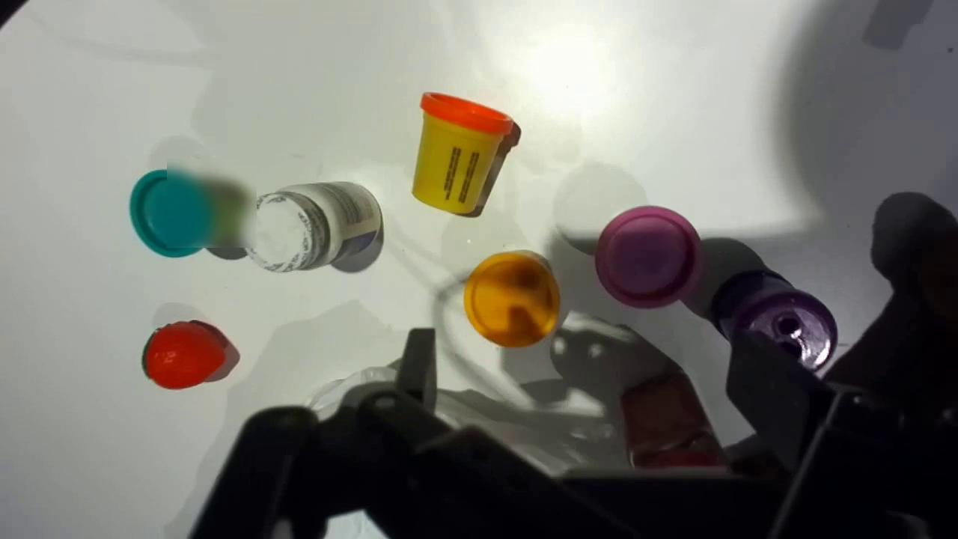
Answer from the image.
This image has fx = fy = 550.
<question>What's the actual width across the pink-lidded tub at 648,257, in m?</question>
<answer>I'd put it at 0.052 metres.</answer>
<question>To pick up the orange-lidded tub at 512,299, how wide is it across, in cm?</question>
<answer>I'd say 5.1 centimetres.</answer>
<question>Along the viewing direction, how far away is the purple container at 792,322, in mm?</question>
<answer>The depth is 252 millimetres.</answer>
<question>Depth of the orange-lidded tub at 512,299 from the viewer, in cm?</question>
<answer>Its depth is about 28.9 centimetres.</answer>
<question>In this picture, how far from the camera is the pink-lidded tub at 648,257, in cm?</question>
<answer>28.0 centimetres.</answer>
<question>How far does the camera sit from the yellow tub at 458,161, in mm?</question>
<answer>The yellow tub at 458,161 sits about 292 millimetres away.</answer>
